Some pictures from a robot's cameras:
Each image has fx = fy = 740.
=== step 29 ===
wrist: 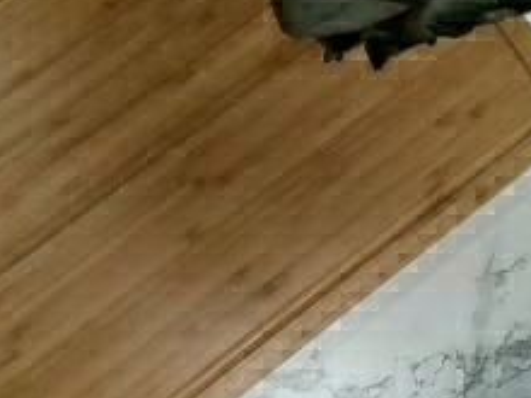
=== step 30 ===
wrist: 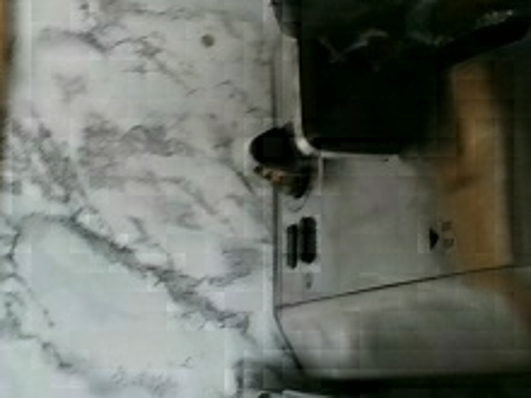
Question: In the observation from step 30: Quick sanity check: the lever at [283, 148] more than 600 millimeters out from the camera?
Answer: no

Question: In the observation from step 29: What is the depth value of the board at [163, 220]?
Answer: 428 millimeters, roughly.

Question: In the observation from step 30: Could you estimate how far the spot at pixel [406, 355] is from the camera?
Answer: Roughly 209 millimeters.

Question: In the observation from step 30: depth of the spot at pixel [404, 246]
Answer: 195 millimeters or so.

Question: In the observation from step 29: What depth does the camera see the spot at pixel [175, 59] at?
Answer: Roughly 446 millimeters from the viewpoint.

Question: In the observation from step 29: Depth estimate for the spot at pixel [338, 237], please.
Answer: Looks like 428 millimeters.

